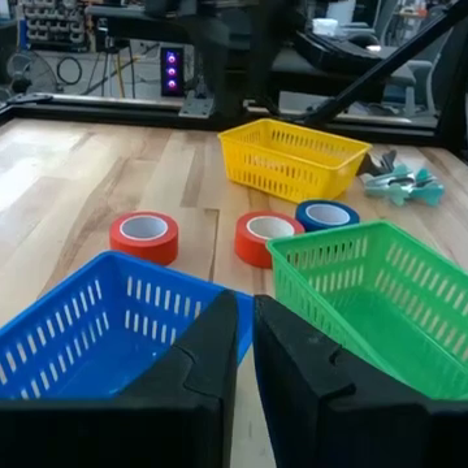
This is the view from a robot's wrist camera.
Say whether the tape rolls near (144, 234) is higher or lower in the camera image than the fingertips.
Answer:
Higher.
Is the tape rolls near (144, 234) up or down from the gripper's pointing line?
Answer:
Down.
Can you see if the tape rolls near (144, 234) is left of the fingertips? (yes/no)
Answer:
Yes.
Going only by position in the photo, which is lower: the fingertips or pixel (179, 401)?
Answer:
Pixel (179, 401).
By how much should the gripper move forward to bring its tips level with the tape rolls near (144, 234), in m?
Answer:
0.269m.
